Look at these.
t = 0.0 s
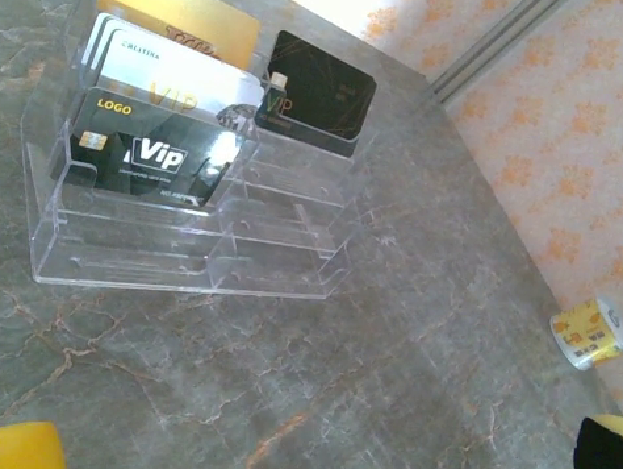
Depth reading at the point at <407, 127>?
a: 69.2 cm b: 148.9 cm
a
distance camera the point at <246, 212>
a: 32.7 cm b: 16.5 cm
a
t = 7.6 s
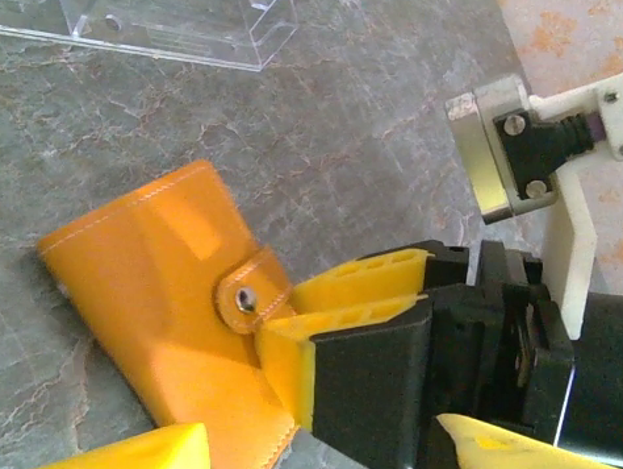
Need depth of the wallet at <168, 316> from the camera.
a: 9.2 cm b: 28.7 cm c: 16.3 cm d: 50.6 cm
c
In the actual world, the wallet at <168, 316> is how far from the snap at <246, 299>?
3.2 cm.
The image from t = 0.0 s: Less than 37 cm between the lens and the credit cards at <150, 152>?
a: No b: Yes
b
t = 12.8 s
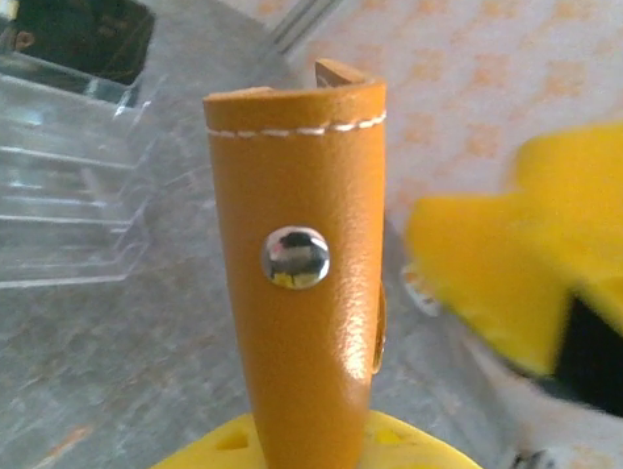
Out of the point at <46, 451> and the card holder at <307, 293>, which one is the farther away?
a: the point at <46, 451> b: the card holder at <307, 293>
a
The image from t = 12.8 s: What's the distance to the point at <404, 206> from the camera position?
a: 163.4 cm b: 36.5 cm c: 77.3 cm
c
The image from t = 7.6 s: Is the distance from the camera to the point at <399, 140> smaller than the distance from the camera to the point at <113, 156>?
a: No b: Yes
a
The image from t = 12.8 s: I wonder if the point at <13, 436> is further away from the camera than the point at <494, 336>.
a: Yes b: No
a
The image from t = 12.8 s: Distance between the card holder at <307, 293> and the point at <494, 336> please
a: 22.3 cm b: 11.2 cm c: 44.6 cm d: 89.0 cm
b
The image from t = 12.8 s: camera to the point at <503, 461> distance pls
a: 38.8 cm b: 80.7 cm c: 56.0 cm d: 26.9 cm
c
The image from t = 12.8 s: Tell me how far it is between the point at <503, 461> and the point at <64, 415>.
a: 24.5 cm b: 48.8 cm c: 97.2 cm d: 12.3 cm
b
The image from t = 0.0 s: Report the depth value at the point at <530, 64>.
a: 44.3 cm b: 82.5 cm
b
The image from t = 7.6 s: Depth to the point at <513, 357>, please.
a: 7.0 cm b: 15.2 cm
b
